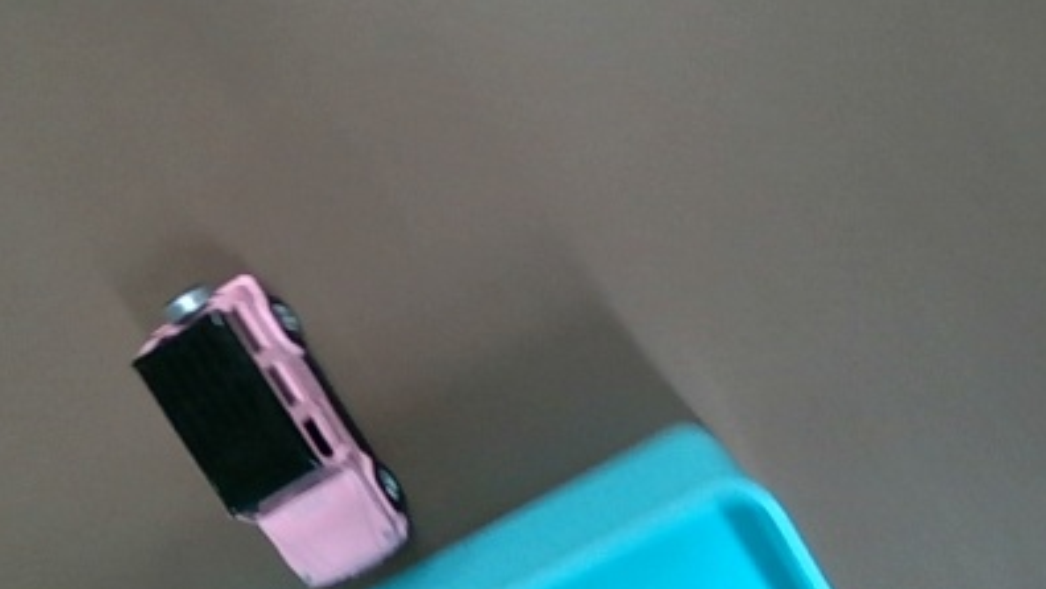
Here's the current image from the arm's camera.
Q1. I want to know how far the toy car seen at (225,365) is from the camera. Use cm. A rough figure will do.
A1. 38 centimetres

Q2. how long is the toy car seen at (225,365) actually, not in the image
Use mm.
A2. 131 millimetres

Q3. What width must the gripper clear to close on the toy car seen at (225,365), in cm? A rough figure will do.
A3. 6 centimetres

